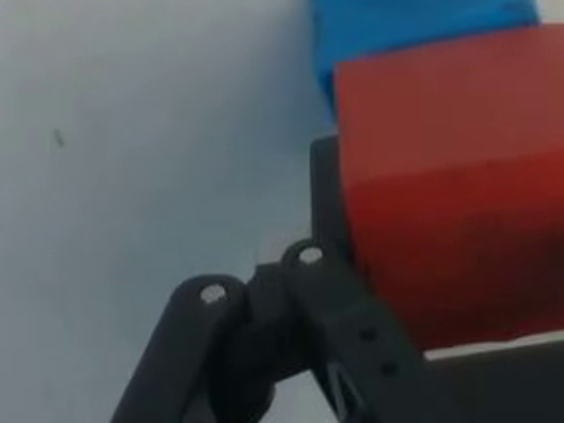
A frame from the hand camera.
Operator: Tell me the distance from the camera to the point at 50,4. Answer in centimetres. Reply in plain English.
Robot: It's roughly 31.1 centimetres from the lens.
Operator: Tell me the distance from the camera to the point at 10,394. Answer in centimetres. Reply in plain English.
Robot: It's roughly 38.6 centimetres from the lens.
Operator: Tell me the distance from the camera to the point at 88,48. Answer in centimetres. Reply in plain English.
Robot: It's roughly 31.7 centimetres from the lens.
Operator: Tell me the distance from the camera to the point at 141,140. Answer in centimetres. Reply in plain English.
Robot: It's roughly 33.3 centimetres from the lens.
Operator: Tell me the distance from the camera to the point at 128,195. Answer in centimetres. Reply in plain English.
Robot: It's roughly 34.3 centimetres from the lens.
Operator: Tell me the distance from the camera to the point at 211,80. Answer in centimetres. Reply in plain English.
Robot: It's roughly 32.3 centimetres from the lens.
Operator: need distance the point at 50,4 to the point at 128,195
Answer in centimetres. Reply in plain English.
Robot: The distance is about 5.8 centimetres.
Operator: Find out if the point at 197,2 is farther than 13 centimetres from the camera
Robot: yep
